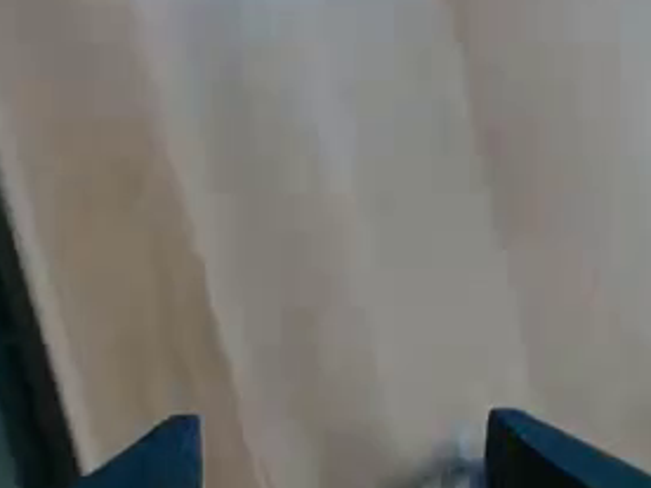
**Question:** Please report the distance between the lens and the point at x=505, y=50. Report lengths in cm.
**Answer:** 23.3 centimeters

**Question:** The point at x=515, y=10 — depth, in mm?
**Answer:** 233 millimeters

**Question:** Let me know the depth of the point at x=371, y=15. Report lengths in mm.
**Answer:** 233 millimeters

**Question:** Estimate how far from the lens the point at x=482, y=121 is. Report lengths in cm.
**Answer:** 23.3 centimeters

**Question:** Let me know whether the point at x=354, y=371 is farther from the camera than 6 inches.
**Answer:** yes

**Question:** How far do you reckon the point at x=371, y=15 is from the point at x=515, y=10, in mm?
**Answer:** 42 millimeters

